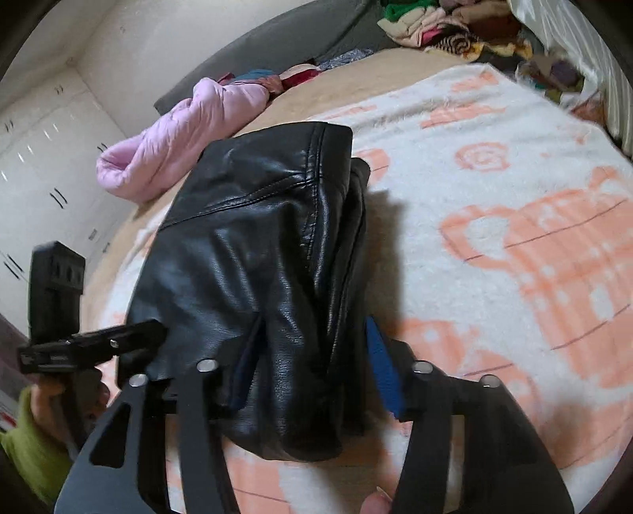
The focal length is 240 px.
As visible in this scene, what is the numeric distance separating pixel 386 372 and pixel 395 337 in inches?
2.78

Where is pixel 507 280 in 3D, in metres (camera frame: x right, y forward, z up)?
(0.124, 0.120, -0.014)

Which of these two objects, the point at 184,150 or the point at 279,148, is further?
the point at 184,150

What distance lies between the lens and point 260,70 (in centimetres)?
112.0

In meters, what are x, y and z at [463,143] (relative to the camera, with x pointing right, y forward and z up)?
(0.177, 0.226, 0.138)

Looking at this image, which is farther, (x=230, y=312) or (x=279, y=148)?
(x=279, y=148)

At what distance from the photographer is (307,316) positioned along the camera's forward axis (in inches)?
4.05

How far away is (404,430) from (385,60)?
49.71 inches

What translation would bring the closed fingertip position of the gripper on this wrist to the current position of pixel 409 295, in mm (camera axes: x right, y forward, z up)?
(64, 27, 12)

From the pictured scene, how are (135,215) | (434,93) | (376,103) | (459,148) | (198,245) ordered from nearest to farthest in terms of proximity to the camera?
(198,245) < (459,148) < (434,93) < (376,103) < (135,215)

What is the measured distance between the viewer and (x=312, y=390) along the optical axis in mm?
83

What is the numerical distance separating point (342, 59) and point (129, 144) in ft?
4.618

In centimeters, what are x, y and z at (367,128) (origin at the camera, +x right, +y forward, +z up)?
(8.5, 34.4, 20.9)

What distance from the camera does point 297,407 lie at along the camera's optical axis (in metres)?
0.077

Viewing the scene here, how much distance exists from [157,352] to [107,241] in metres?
2.497

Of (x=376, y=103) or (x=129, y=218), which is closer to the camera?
(x=376, y=103)

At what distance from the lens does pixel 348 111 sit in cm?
45.5

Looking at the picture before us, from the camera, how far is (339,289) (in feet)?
0.386

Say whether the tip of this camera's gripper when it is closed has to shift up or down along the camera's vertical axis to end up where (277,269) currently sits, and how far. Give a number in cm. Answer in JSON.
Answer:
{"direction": "up", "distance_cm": 3.1}

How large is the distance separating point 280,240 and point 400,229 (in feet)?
0.387

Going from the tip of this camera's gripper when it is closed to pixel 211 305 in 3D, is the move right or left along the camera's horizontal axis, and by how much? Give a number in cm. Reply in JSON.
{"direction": "left", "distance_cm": 6.1}

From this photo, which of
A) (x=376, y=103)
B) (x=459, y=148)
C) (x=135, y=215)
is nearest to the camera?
(x=459, y=148)

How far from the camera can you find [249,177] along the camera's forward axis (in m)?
0.165

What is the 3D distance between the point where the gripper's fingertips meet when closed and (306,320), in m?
0.030

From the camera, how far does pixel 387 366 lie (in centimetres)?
7.8

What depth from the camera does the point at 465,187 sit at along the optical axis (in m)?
0.188

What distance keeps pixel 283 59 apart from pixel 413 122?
1695 millimetres
